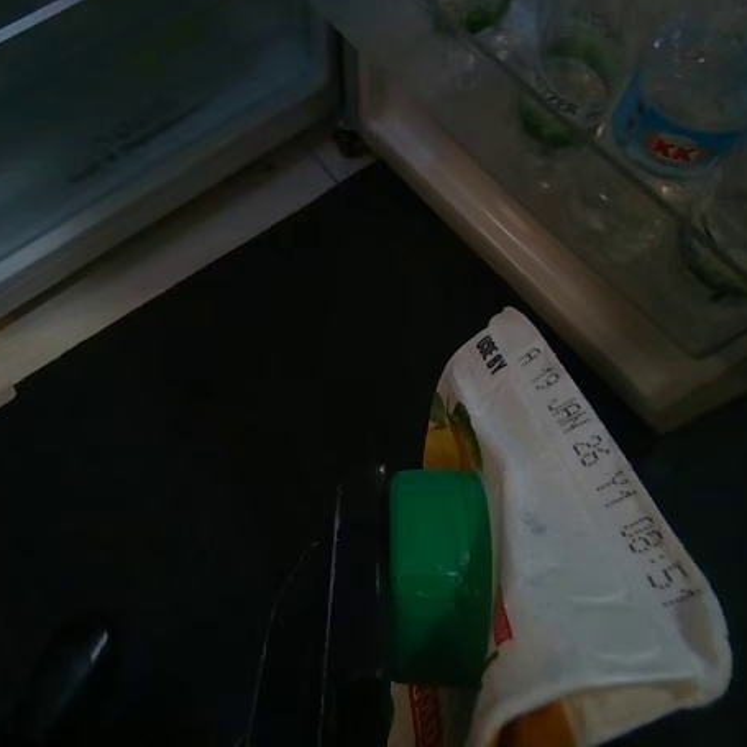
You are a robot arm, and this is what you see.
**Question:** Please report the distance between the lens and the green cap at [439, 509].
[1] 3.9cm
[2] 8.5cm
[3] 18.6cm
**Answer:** 2

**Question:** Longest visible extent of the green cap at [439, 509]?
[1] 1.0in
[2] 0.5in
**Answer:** 1

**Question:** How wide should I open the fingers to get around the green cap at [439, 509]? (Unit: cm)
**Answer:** 1.2cm

